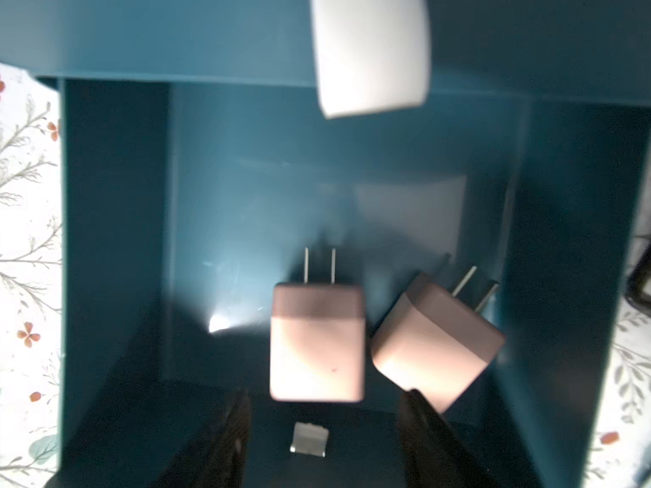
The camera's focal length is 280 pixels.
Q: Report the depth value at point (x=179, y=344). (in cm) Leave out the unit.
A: 16.2
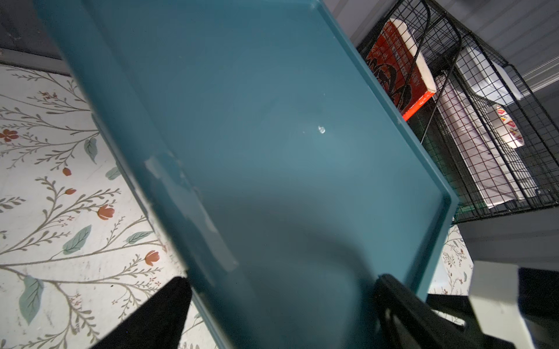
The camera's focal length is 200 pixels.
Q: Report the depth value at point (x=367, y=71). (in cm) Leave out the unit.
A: 17.4
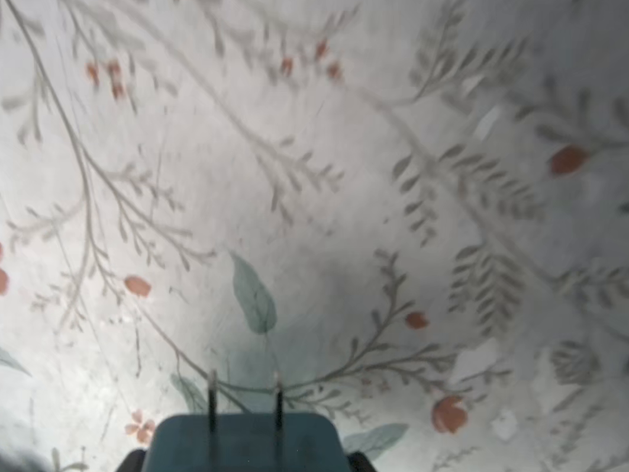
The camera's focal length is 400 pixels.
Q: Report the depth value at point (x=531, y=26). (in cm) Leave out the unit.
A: 11.8
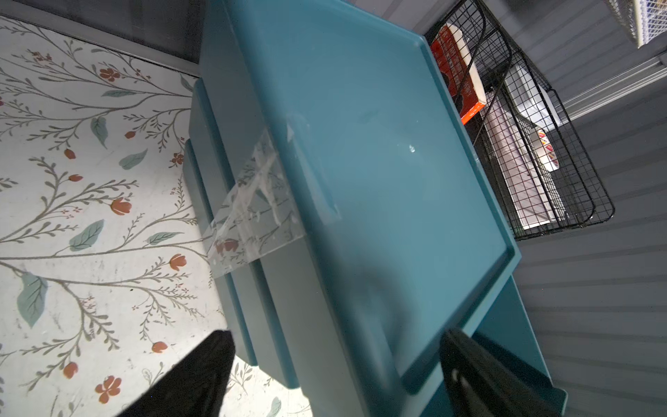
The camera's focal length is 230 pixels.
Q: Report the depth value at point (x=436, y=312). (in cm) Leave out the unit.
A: 11.5
